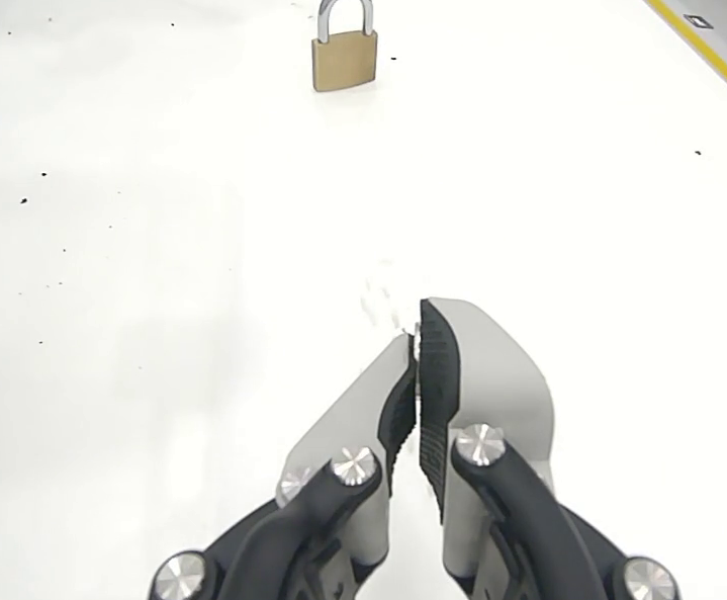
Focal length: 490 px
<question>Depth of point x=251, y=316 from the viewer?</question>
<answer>around 230 millimeters</answer>
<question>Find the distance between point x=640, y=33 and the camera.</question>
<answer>around 426 millimeters</answer>
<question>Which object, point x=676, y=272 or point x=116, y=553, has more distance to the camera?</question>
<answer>point x=676, y=272</answer>
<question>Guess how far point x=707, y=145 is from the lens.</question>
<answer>around 338 millimeters</answer>
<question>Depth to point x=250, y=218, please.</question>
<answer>around 266 millimeters</answer>
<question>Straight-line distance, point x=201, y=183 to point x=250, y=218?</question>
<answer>around 39 millimeters</answer>
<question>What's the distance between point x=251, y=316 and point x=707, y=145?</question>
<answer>around 345 millimeters</answer>
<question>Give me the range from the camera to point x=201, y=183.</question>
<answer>around 279 millimeters</answer>
